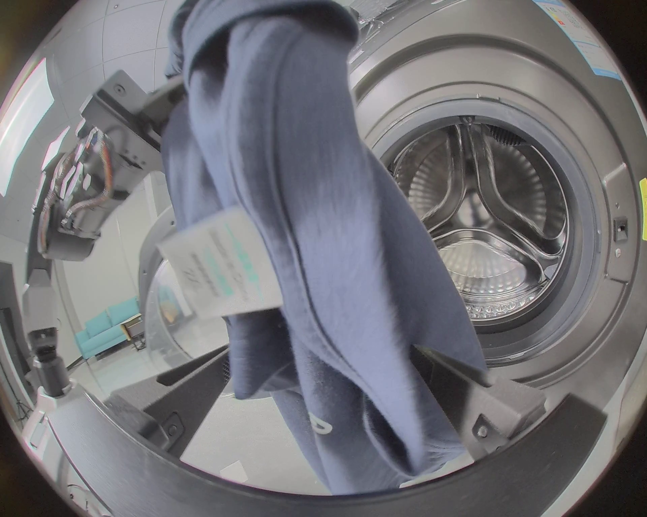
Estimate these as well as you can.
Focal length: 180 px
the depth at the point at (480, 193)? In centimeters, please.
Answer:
30.2
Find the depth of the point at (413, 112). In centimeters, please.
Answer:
14.1
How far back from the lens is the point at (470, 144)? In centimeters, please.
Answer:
28.2
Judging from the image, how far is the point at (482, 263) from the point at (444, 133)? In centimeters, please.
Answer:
34.1
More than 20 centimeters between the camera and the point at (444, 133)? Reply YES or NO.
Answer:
YES
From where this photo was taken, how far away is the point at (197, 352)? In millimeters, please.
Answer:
296
